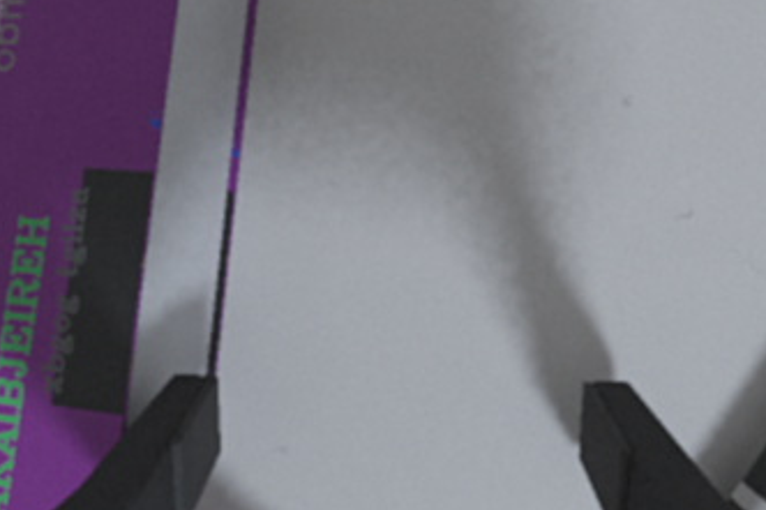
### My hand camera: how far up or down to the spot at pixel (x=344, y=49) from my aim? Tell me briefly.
Estimate: 6.4 cm up.

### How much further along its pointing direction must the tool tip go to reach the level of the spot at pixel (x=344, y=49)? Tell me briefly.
I'd say 3.4 cm.

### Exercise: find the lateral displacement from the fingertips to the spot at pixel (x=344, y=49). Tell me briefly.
Probably 1.2 cm to the left.

